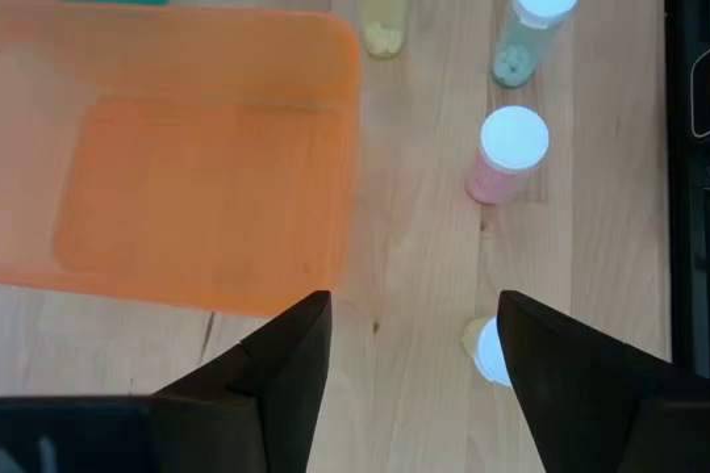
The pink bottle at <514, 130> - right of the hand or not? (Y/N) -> Y
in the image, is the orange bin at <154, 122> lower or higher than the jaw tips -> In the image, the orange bin at <154, 122> appears higher than the jaw tips.
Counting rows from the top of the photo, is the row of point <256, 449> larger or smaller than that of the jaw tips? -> The row number is larger for point <256, 449>.
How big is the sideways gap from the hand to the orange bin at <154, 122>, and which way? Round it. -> Should be 14 centimeters left.
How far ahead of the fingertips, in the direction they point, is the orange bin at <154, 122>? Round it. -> 16 centimeters.
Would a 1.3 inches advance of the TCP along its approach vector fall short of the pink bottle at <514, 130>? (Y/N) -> Y
